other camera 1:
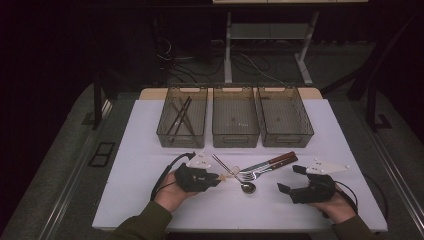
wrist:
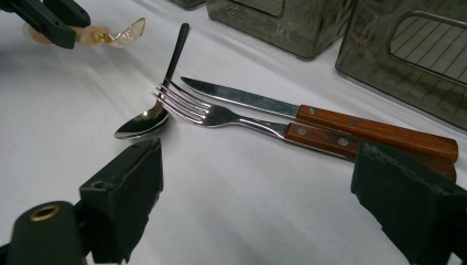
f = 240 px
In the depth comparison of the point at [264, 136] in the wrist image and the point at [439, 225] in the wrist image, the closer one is the point at [439, 225] in the wrist image.
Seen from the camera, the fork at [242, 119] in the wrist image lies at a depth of 7 inches.
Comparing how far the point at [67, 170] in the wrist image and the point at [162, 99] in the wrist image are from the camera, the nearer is the point at [67, 170] in the wrist image.
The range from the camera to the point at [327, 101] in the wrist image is 7 inches.
